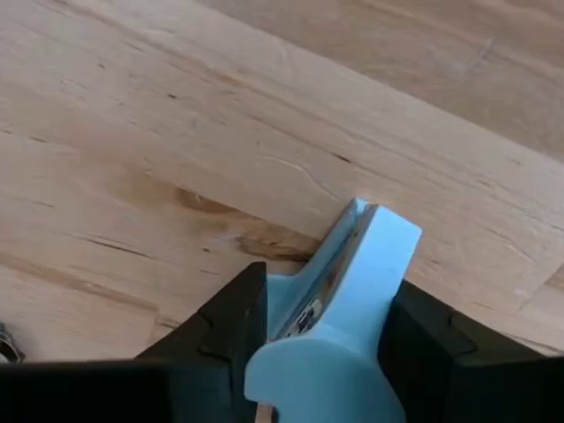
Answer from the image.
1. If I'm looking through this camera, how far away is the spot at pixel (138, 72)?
~0.094 metres
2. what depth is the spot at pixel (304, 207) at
~0.109 metres
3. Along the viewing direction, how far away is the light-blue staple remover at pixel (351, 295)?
~0.078 metres
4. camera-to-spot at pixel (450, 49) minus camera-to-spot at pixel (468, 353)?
~0.027 metres
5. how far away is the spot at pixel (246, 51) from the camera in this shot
~0.090 metres
